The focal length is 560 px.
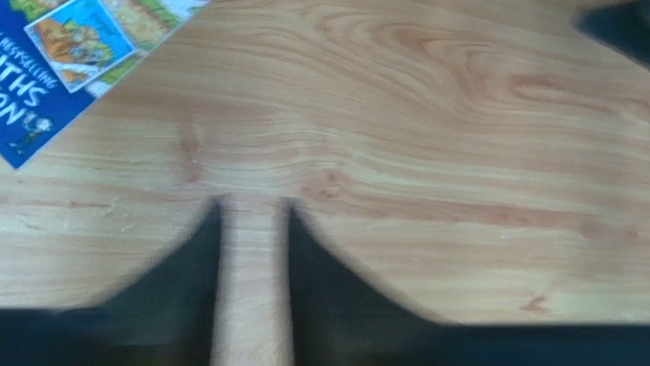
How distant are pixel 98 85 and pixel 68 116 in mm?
21

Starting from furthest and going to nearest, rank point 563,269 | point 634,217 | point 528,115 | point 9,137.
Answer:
point 634,217
point 563,269
point 528,115
point 9,137

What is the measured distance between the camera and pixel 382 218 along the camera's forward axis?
0.38 m

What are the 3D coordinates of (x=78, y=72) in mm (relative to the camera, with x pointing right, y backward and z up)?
(-118, -253, 52)

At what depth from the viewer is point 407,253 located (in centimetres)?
38.6

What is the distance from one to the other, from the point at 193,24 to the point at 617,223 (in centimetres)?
36.6

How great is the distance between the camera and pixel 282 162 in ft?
1.11

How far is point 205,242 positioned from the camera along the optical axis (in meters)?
0.11

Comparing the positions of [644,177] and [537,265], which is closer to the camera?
[537,265]

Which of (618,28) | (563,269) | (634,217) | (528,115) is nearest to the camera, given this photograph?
(618,28)

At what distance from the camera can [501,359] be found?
34 mm

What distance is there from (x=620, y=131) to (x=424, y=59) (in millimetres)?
191

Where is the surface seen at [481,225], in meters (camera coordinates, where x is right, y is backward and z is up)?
(0.107, -0.412, -0.029)

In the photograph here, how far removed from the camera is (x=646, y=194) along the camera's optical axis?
19.13 inches

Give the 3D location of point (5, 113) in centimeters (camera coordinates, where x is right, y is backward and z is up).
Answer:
(-14.8, -24.1, 3.2)

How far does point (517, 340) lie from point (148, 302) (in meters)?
0.06

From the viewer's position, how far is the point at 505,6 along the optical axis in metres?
0.41

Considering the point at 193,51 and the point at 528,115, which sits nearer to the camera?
the point at 193,51

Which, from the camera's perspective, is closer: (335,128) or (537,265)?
(335,128)

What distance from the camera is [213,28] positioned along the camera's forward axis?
312 millimetres

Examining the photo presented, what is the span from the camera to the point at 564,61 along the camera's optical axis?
434mm

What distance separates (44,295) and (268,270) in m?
0.13

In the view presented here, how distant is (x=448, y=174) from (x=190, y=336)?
34.5 centimetres
